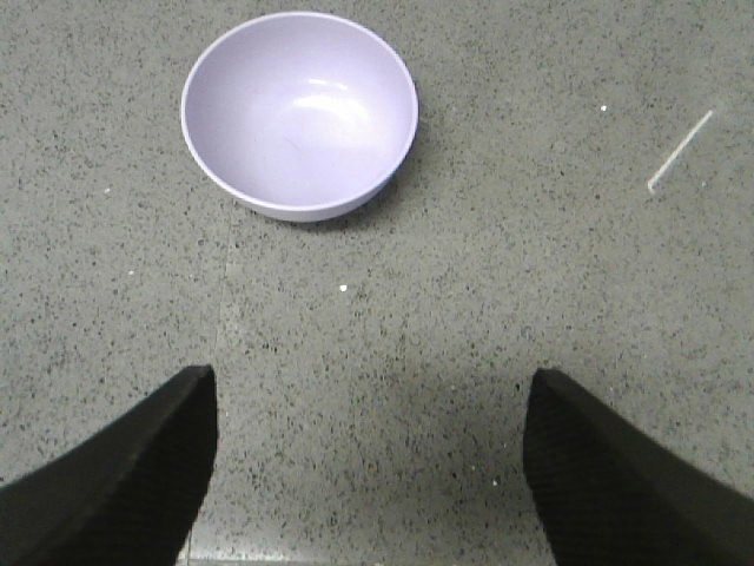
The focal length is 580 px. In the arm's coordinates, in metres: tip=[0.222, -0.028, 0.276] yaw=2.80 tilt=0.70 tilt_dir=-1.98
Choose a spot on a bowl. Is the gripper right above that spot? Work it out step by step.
Bowl: pixel (299, 105)
Where the gripper would land: (346, 444)
Offset right in the image: about -0.036 m
Offset up in the image: about 0.211 m
Image right, in the arm's axes = (cos(yaw), sin(yaw)) = (cos(2.80), sin(2.80)) = (-0.942, 0.335)
Image up, in the arm's axes = (-sin(yaw), cos(yaw)) = (-0.335, -0.942)
Move = offset right * image right + offset up * image up = -0.036 * (-0.942, 0.335) + 0.211 * (-0.335, -0.942) = (-0.037, -0.211) m
New position = tip + move = (0.222, -0.028) + (-0.037, -0.211) = (0.185, -0.239) m
Distance to move = sqrt((-0.037)^2 + (-0.211)^2) = 0.214 m
Lined up (within 0.02 m)? 0.214 >= 0.02, so no
